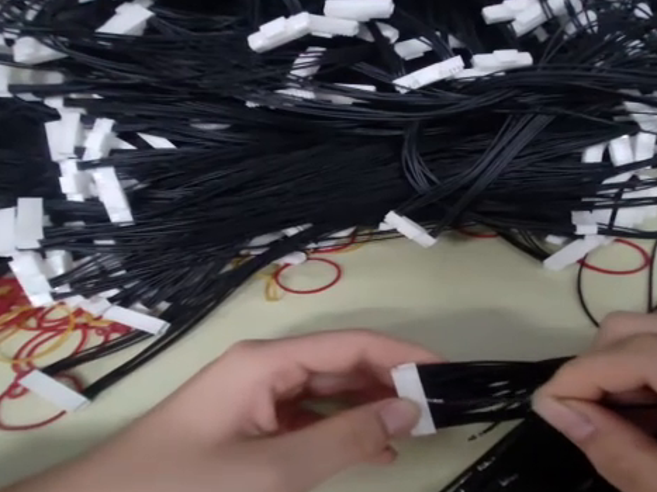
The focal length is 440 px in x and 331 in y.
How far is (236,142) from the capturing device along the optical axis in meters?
0.24

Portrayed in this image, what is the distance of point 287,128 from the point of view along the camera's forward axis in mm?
244

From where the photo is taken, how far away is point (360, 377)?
0.550 feet

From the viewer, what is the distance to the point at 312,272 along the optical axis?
0.25m

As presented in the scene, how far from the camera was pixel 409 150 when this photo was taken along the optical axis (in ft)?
0.77

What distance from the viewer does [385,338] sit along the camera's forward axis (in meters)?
0.15

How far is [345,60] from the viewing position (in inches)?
8.53

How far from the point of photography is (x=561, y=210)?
0.22 meters

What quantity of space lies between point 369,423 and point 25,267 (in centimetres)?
17.7

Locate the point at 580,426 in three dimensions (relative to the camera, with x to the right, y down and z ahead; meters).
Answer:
(0.068, 0.064, 0.113)

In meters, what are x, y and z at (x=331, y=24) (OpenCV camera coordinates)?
(0.002, -0.138, 0.209)

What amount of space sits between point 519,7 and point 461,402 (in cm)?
24.8

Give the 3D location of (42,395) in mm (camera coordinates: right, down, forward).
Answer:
(-122, 86, 204)

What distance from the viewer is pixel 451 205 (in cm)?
23.0
